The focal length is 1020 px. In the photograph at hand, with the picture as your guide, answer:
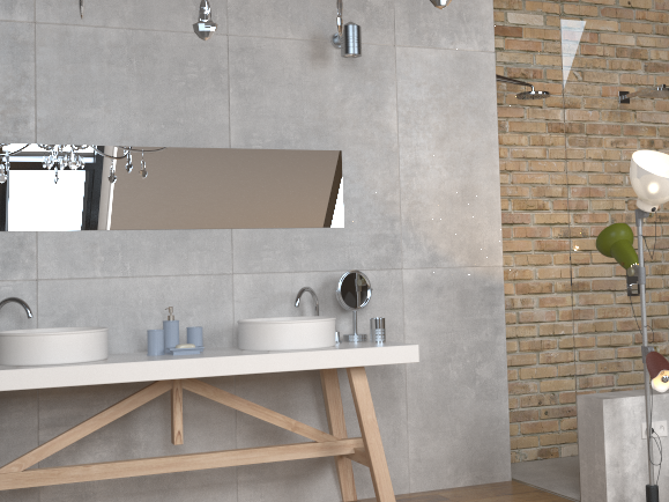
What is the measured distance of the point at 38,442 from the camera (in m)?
4.51

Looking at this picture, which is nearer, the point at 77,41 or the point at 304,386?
the point at 77,41

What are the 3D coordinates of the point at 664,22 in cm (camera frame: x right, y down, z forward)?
(164, -113, 497)

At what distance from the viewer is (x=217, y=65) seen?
4.83m

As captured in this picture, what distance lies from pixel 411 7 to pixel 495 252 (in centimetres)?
134

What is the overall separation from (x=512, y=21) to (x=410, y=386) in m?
2.24

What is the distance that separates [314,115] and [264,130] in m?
0.27

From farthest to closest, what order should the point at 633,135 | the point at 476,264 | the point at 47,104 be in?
the point at 476,264 > the point at 633,135 > the point at 47,104

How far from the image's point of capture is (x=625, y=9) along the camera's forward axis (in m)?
4.89

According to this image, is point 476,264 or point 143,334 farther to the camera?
point 476,264

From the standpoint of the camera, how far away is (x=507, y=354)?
5.79m

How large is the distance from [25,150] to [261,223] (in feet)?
3.61

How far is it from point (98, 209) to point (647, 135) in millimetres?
2616

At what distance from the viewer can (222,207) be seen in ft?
15.8

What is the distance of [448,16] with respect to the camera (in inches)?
207

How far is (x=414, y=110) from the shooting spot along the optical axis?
517cm

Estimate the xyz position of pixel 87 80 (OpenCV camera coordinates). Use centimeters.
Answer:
(-110, -76, 462)

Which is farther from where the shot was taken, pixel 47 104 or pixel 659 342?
pixel 659 342

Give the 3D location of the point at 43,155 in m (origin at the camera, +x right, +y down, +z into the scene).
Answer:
(-1.27, -0.42, 4.54)

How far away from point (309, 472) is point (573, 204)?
1779 millimetres

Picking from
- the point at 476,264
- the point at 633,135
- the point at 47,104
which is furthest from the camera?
the point at 476,264

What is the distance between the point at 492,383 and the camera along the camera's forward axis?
208 inches

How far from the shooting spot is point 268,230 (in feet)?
16.0
